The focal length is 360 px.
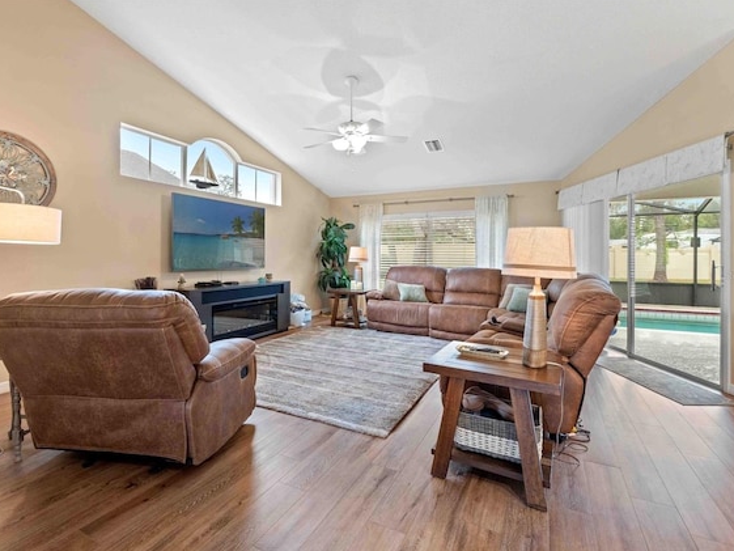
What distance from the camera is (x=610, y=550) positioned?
142 cm

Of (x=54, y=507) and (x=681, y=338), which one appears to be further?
(x=681, y=338)

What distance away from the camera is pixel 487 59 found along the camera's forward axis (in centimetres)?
348

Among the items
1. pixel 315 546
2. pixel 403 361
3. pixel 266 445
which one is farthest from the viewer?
pixel 403 361

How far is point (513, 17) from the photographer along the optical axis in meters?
2.98

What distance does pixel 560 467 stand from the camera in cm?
200

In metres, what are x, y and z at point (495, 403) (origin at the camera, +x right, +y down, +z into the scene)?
(0.68, 0.68, 1.95)

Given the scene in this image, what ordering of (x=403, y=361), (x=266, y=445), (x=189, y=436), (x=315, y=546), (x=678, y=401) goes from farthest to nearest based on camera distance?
1. (x=403, y=361)
2. (x=678, y=401)
3. (x=266, y=445)
4. (x=189, y=436)
5. (x=315, y=546)

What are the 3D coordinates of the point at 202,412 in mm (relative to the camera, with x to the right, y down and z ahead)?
(-874, 725, 1860)

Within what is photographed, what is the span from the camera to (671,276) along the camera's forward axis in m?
3.99

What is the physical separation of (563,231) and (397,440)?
1.54 metres

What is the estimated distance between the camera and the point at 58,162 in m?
3.26

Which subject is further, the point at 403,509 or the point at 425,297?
the point at 425,297

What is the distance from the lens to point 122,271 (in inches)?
151

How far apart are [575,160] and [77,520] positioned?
20.9 ft

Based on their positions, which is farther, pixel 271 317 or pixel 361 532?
pixel 271 317

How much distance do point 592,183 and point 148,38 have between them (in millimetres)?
5636

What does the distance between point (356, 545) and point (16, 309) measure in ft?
6.08

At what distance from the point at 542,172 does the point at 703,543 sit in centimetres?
536

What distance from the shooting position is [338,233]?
22.7 feet

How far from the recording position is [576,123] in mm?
4444

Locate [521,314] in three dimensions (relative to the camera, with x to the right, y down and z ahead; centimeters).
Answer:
(189, 48, 452)

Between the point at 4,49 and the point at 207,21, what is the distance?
1.68 meters
